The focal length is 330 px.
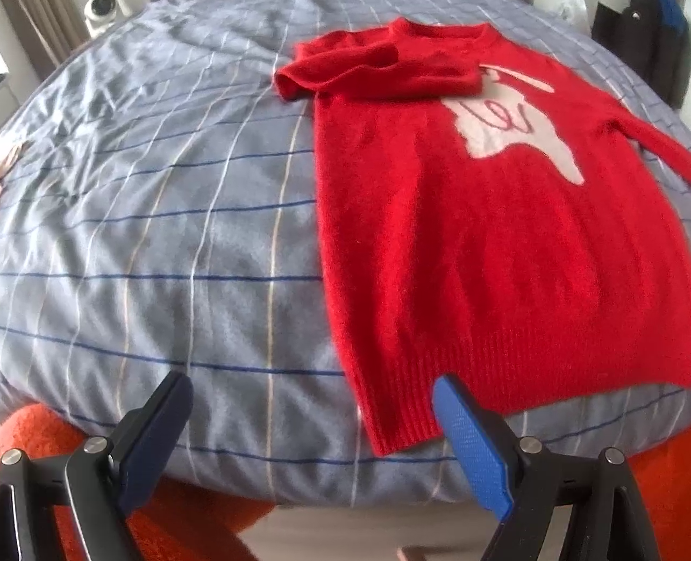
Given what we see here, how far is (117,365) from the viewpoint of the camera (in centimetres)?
16.2

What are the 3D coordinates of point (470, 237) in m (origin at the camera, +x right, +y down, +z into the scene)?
(0.071, -0.024, 0.179)

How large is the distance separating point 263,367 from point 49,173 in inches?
13.72

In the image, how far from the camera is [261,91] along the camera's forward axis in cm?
28.1

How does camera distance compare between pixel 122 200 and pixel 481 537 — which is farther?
pixel 481 537

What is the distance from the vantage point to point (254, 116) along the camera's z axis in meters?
0.254

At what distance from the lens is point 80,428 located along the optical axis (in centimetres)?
15.0

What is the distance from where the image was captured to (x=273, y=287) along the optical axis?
178 mm

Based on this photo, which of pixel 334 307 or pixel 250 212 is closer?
pixel 334 307

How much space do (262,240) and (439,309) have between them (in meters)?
0.106

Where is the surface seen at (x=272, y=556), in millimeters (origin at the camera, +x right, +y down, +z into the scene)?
(-128, 552, 483)

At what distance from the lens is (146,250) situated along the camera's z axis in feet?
0.618

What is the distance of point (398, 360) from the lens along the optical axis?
15.9cm

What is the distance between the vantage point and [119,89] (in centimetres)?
34.0

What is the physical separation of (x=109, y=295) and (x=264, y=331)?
0.360ft

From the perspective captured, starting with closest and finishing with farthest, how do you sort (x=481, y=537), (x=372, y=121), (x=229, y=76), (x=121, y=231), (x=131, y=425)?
(x=131, y=425)
(x=121, y=231)
(x=372, y=121)
(x=229, y=76)
(x=481, y=537)

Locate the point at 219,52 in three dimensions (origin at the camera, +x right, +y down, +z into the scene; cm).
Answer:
(-16.2, -31.3, 35.1)

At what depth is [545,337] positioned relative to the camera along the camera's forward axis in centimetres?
15.8

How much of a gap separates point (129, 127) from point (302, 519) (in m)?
0.701

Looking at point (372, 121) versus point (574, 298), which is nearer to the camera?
point (574, 298)

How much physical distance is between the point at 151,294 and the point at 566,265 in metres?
0.253

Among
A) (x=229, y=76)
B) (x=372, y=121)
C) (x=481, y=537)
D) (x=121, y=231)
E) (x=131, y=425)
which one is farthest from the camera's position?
(x=481, y=537)

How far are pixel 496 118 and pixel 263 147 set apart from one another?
195 millimetres
